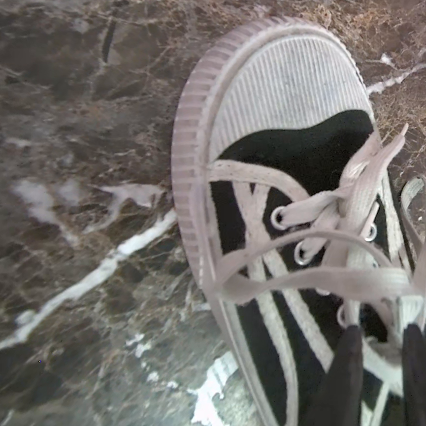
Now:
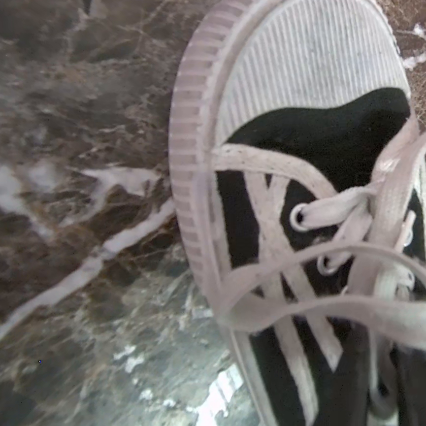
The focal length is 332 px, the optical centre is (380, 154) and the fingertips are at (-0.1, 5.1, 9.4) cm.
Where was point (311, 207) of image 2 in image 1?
[288, 208]
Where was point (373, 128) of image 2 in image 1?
[341, 144]
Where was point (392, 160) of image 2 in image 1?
[356, 169]
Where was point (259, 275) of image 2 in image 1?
[245, 256]
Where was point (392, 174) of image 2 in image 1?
[357, 180]
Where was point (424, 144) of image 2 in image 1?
[388, 156]
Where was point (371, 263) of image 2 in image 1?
[338, 251]
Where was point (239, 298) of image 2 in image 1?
[229, 276]
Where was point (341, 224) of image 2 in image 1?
[313, 222]
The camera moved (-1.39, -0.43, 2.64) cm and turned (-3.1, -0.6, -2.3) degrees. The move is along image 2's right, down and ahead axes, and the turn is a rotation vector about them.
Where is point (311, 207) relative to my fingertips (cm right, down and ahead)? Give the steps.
Match in image 1: (288, 208)
Lens distortion: small
Corrected for the turn = (288, 208) rotated by (3.1, 0.6, 2.3) degrees = (291, 186)
Parallax in y = 186 − 207 = -21 px
Pixels from centre = 186 − 154 = 32 px
Depth = (focal length × move down − pixels from centre × move ahead) ÷ parallax = (332 × (-0.43) − 32 × 2.64) ÷ (-21) = (-142.76 − 84.48) ÷ (-21) = -227.24 ÷ (-21) = 10.8 cm
Right of the camera = (x − centre x) × depth ÷ focal length = (311 − 380) × 10.8 ÷ 332 = -2.2 cm
Down from the camera = (y − centre y) × depth ÷ focal length = (207 − 154) × 10.8 ÷ 332 = 1.7 cm
Offset = (right, down, depth) − fingertips = (-2.2, 1.7, 10.8) − (-0.1, 5.1, 9.4) = (-2.1, -3.4, 1.4) cm
If I closed now, would that point be between the fingertips? no
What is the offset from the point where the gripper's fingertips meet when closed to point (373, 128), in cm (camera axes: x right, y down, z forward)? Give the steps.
Match in image 1: (341, 144)
Lens distortion: small
Corrected for the turn = (341, 144) rotated by (3.1, 0.6, 2.3) degrees = (345, 125)
Parallax in x = 345 − 373 = -28 px
Pixels from centre = 345 − 380 = -35 px
Depth = (focal length × move right − pixels from centre × move ahead) ÷ parallax = (332 × (-1.39) − (-35) × 2.64) ÷ (-28) = (-461.48 − (-92.4)) ÷ (-28) = -369.08 ÷ (-28) = 13.2 cm
Right of the camera = (x − centre x) × depth ÷ focal length = (373 − 380) × 13.2 ÷ 332 = -0.3 cm
Down from the camera = (y − centre y) × depth ÷ focal length = (128 − 154) × 13.2 ÷ 332 = -1.0 cm
Offset = (right, down, depth) − fingertips = (-0.3, -1.0, 13.2) − (-0.1, 5.1, 9.4) = (-0.2, -6.1, 3.8) cm
If I closed now, would that point be between the fingertips? no
